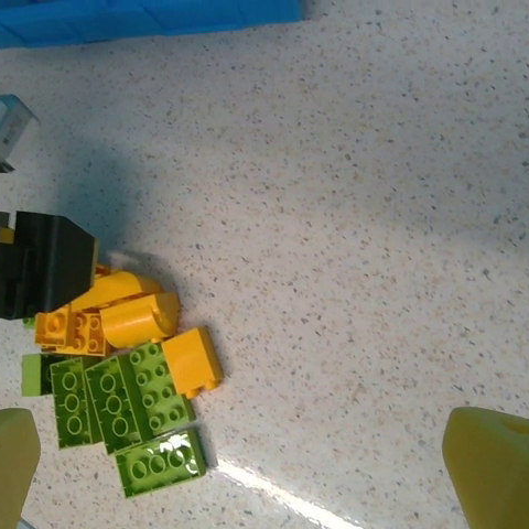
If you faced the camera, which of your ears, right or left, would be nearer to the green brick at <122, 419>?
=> right
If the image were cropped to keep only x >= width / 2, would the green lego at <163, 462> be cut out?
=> yes
